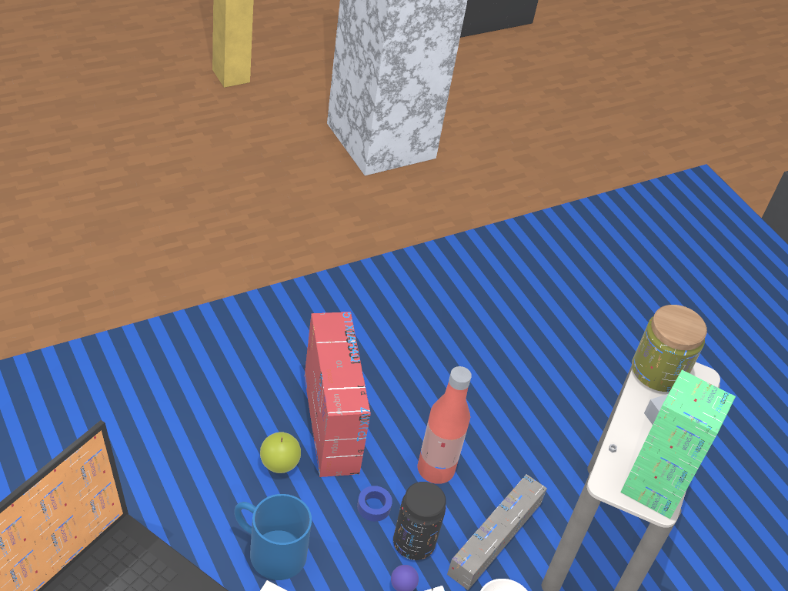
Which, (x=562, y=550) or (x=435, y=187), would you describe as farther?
(x=435, y=187)

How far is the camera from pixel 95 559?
1587mm

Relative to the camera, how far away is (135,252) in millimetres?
2991

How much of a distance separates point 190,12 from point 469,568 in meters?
2.668

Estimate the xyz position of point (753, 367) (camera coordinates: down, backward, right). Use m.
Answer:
(0.128, -2.022, 0.642)

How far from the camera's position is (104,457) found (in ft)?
5.070

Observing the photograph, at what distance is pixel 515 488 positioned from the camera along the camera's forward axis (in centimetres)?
172.0

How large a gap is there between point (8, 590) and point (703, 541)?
1.020 metres

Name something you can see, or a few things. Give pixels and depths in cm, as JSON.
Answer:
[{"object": "box", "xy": [677, 443], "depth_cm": 134.3}]

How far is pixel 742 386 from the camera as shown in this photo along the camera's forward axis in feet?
6.516

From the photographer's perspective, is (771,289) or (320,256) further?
(320,256)

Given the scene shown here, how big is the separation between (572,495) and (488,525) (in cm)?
18.1

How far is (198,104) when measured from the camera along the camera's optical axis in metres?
3.454

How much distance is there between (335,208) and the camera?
3209 millimetres

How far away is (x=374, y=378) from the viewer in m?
1.893

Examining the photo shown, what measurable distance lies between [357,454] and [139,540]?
13.43 inches

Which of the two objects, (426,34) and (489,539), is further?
(426,34)

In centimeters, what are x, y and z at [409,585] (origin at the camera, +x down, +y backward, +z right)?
(40.9, -159.9, 2.1)
